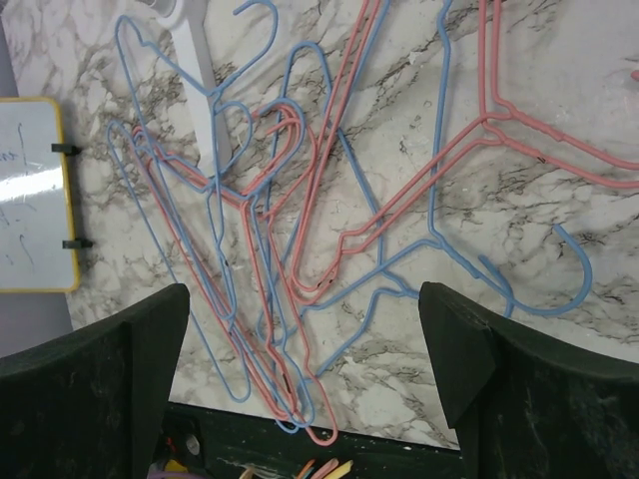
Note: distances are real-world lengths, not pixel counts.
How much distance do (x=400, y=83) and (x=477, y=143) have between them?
0.264ft

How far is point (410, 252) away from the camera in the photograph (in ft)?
1.03

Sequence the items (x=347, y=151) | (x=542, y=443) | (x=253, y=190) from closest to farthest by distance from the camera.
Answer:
1. (x=542, y=443)
2. (x=347, y=151)
3. (x=253, y=190)

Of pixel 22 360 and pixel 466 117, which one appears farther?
pixel 466 117

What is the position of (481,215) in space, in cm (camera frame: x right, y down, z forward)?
(11.4, -1.9, 27.9)

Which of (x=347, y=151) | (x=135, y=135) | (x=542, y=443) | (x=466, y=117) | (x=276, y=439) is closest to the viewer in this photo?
(x=542, y=443)

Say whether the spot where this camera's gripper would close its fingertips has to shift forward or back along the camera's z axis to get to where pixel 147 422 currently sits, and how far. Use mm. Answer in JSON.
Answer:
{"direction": "back", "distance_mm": 38}

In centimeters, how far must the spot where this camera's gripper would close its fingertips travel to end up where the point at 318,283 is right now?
20.8

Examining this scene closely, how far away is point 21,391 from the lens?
64mm

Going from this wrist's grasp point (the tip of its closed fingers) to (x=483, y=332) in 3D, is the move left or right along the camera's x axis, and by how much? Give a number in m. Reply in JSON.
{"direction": "right", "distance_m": 0.046}

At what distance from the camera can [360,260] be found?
13.48 inches

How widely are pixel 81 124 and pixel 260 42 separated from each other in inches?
15.05

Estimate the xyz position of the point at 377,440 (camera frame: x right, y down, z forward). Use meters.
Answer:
(0.052, 0.185, 0.362)

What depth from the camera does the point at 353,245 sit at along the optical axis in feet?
1.13

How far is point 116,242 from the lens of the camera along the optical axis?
1.919ft

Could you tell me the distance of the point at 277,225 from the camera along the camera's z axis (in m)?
0.39

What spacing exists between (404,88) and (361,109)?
0.04 m

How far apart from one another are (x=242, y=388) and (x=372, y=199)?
0.28 m

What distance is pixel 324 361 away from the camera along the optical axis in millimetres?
383

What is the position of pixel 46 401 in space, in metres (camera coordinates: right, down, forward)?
(-0.050, 0.029, 0.070)

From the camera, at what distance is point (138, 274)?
56.3 cm

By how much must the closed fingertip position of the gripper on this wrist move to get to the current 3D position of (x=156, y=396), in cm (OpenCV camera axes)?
(-4.3, 2.9, -3.2)

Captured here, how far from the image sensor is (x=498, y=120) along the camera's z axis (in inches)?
10.38

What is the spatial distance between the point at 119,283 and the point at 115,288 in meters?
0.02

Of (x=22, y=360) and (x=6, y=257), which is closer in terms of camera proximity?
(x=22, y=360)

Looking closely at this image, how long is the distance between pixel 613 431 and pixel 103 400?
9.8 centimetres

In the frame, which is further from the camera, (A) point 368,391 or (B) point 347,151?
(A) point 368,391
